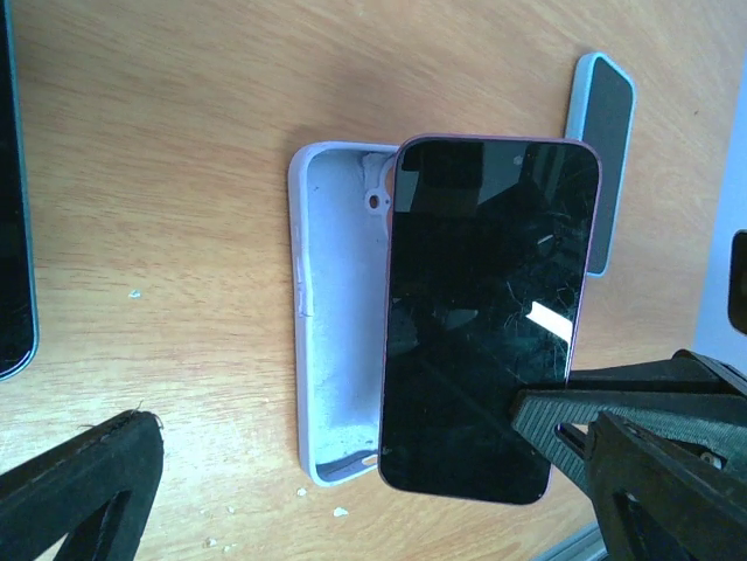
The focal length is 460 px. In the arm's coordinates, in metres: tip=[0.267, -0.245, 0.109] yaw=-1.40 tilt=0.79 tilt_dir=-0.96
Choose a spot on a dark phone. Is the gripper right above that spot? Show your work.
Dark phone: pixel (19, 338)
Where the gripper would land: (194, 339)
Error right in the picture ≈ -0.051 m
Error up in the picture ≈ 0.011 m
Picture right, in the arm's axes = (cos(yaw), sin(yaw)) = (cos(-1.40), sin(-1.40)) = (0.170, -0.985)
Picture up, in the arm's axes = (-sin(yaw), cos(yaw)) = (0.985, 0.170)
Move = error right × picture right + error up × picture up = -0.051 × (0.170, -0.985) + 0.011 × (0.985, 0.170) = (0.002, 0.052) m
Target = tip + move = (0.267, -0.245) + (0.002, 0.052) = (0.269, -0.193) m
Length of the move = √(0.002² + 0.052²) = 0.052 m
Lined up (within 0.02 m)? 0.052 ≥ 0.02, so no
